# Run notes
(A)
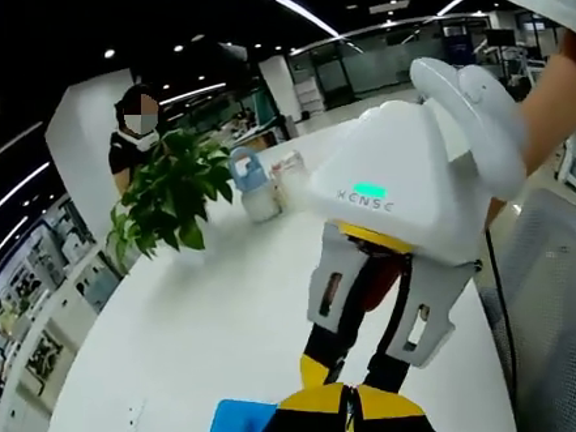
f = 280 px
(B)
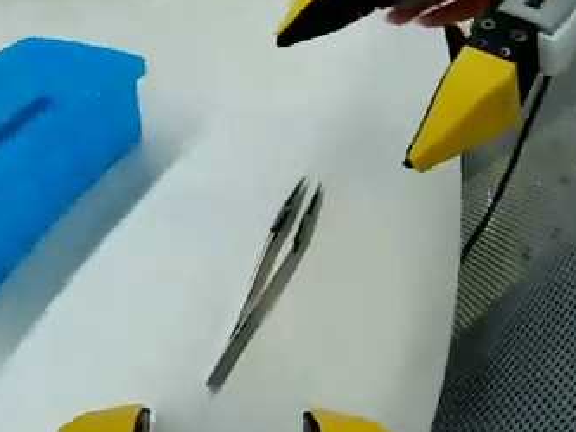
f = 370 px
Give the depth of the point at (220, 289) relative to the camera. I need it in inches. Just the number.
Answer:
6.3
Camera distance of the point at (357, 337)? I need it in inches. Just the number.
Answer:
6.1
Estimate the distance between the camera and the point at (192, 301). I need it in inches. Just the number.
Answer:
6.0
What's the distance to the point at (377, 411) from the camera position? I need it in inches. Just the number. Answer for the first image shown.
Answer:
2.8
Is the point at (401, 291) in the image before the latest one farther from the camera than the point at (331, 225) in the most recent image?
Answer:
no
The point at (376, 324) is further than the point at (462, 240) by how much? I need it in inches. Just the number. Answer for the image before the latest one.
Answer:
9.7
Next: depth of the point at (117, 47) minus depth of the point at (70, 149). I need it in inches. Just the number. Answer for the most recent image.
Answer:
5.4
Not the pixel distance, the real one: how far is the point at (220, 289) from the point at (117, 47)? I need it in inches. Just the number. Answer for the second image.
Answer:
10.3
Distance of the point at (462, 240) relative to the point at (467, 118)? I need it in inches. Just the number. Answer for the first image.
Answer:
1.6
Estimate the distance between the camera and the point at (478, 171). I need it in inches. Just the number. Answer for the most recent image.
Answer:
10.2
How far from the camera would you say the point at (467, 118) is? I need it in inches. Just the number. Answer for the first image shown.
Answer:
2.7
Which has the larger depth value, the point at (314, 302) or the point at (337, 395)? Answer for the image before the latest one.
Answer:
point at (314, 302)
